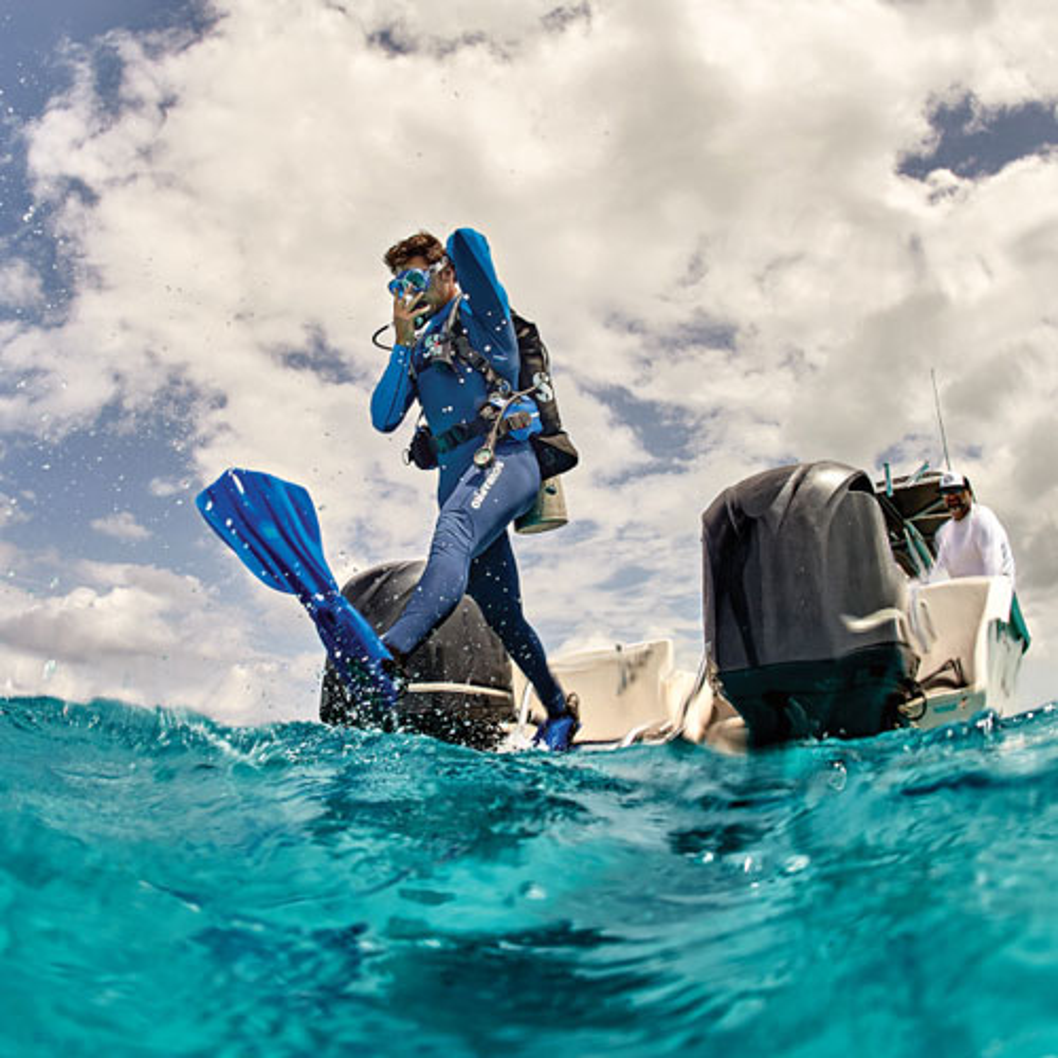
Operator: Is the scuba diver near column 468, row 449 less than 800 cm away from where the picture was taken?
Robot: yes
